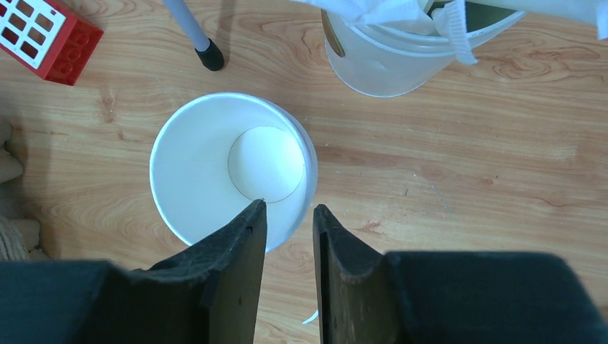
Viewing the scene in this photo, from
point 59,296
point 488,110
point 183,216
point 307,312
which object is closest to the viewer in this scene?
point 59,296

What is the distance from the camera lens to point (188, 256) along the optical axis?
0.267ft

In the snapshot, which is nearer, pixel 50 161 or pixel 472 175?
pixel 472 175

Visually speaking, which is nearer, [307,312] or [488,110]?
[488,110]

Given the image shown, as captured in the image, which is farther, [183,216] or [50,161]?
[50,161]

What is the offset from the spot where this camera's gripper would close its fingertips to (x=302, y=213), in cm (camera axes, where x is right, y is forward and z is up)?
(0.7, 0.7, -0.4)

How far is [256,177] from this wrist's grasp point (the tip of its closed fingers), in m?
0.060

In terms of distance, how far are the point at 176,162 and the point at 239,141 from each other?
1.78 inches

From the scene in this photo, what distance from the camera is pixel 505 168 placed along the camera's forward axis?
270mm

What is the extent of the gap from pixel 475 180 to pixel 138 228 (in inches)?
12.95

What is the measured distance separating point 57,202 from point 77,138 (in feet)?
0.237

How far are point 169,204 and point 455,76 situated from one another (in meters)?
0.252

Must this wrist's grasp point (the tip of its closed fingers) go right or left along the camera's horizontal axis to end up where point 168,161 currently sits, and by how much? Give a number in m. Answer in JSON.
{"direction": "left", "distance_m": 0.068}

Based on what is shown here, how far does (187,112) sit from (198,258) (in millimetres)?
102

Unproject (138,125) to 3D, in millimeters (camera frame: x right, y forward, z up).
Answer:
(-162, 303, 45)

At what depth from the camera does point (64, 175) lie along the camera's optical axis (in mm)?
316

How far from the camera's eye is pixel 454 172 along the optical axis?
27.5 centimetres

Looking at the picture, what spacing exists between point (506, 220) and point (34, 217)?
0.470 meters

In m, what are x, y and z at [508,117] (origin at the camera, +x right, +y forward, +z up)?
(0.181, 0.266, 0.046)

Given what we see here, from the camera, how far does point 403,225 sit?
0.283m

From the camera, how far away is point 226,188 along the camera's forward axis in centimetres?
20.3

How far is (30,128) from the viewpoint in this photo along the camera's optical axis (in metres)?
0.316

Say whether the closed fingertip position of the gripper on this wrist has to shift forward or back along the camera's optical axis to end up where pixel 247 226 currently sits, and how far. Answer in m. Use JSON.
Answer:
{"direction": "back", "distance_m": 0.040}

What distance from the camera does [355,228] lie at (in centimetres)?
28.8

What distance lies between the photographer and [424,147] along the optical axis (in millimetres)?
276

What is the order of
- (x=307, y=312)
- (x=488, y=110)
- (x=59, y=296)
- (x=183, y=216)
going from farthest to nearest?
1. (x=307, y=312)
2. (x=488, y=110)
3. (x=183, y=216)
4. (x=59, y=296)

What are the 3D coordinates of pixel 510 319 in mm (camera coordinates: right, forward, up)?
(21, 30, -15)
